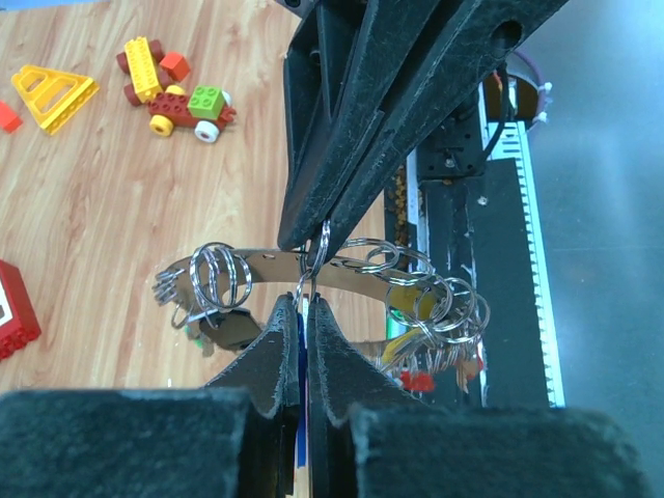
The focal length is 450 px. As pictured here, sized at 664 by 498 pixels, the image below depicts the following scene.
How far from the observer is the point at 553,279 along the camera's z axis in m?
0.433

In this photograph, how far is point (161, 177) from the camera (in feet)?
1.746

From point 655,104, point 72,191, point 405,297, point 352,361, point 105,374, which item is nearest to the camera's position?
point 352,361

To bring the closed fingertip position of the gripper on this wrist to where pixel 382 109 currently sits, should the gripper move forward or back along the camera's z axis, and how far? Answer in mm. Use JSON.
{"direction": "back", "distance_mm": 26}

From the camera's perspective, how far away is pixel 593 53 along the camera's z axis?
1.767 feet

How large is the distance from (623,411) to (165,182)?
1.686 ft

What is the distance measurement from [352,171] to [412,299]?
0.061 m

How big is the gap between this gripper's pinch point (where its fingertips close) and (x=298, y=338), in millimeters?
40

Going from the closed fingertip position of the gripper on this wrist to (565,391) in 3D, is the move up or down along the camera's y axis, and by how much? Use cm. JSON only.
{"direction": "down", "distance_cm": 10.4}

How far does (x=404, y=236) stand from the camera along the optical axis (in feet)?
1.558

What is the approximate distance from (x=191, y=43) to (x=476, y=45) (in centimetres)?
60.7

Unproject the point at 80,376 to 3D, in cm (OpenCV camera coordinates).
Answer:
(-25.7, 13.0, 44.2)

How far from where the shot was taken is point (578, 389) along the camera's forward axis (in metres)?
0.391

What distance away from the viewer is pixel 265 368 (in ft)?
0.285

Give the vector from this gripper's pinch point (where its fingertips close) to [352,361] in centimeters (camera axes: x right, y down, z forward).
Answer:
(1.3, 0.4, -5.6)

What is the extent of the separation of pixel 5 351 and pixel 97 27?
495mm

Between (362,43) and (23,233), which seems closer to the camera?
(362,43)

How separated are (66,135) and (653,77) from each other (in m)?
0.715

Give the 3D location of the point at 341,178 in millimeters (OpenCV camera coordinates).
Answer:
(3, -20, 126)

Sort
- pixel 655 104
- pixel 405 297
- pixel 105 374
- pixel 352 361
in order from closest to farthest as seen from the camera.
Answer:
1. pixel 352 361
2. pixel 405 297
3. pixel 105 374
4. pixel 655 104

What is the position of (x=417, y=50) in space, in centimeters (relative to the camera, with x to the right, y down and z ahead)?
(2.3, -5.3, 12.0)

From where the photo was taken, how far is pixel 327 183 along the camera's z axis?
0.415ft

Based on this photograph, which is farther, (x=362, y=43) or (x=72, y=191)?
(x=72, y=191)

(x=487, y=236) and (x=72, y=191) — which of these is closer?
(x=487, y=236)

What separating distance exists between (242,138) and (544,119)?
0.344 m

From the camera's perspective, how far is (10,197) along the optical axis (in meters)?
0.546

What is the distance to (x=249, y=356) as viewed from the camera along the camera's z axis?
94mm
